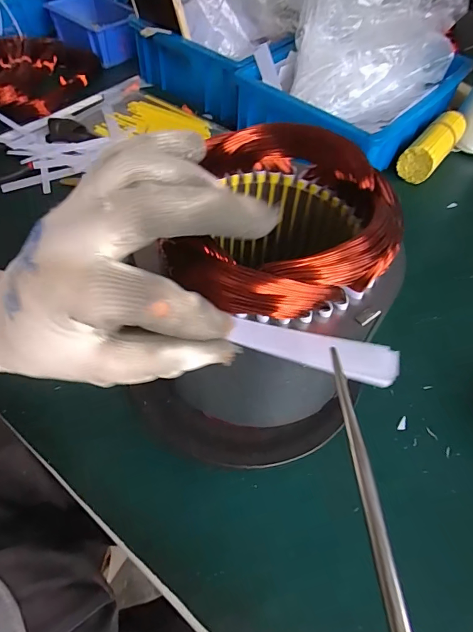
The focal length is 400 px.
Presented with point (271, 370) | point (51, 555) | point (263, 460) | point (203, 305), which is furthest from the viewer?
point (51, 555)

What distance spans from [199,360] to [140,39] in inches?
21.68

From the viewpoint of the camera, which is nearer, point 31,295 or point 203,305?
point 31,295

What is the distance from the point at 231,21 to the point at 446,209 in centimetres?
38.8

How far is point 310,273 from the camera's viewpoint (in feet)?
0.586

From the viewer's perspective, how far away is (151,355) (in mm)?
177

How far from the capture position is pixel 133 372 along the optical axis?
0.182 meters

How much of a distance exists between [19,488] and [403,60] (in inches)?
25.18

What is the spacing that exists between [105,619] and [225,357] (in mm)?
325

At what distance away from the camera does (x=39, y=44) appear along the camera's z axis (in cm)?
60.1

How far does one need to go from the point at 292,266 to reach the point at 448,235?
1.187ft

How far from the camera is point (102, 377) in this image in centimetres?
18.3

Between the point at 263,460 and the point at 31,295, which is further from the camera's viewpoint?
the point at 263,460

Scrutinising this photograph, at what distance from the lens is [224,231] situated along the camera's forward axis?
0.159 m

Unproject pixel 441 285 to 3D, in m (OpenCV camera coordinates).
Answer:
(0.209, -0.031, 0.408)

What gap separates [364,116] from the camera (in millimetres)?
462

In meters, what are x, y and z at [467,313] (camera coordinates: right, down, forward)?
(0.227, -0.002, 0.394)

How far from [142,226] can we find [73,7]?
0.723 meters

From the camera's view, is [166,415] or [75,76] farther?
[75,76]

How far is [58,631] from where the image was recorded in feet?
1.058

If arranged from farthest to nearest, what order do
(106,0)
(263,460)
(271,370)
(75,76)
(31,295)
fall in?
(106,0), (75,76), (263,460), (271,370), (31,295)

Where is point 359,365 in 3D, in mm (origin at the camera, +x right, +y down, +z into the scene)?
(56, 22, 182)

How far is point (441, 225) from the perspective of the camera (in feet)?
1.535
